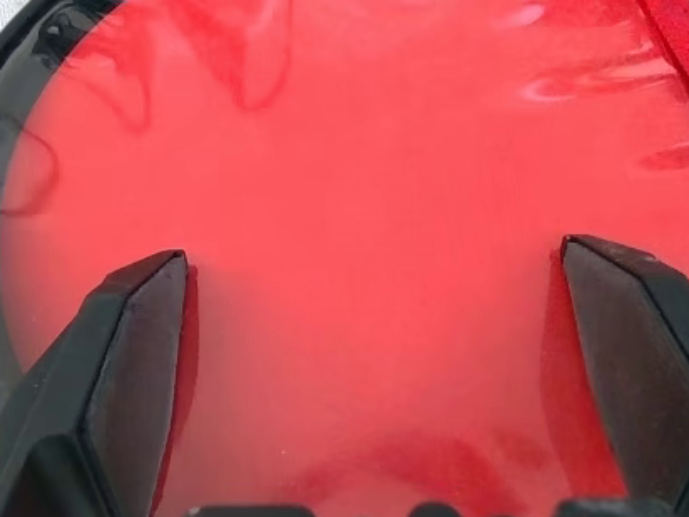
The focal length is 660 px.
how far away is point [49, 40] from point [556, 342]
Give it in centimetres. 13.0
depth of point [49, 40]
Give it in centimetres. 15.2
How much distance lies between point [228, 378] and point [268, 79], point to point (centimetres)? 7.0
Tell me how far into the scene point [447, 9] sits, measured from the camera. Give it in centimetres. 15.8
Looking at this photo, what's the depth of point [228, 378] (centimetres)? 12.1
